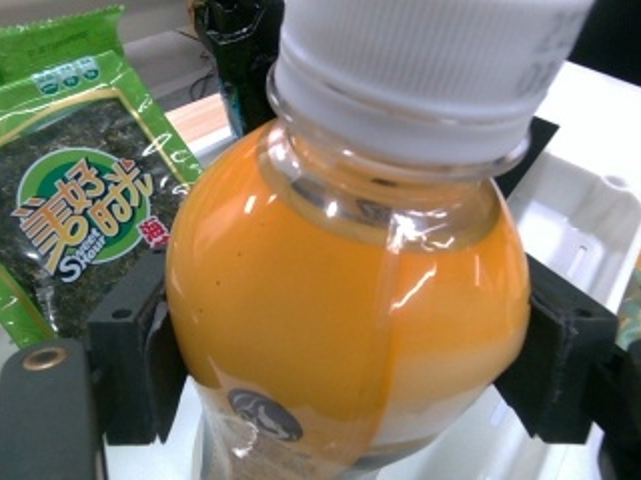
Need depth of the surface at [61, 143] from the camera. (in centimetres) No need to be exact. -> About 17 centimetres
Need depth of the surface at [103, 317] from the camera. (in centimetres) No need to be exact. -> About 7 centimetres
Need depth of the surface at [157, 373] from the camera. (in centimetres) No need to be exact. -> About 7 centimetres
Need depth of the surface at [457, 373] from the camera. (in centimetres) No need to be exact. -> About 6 centimetres
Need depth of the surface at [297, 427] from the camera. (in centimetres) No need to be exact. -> About 6 centimetres
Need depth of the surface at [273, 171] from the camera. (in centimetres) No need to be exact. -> About 6 centimetres
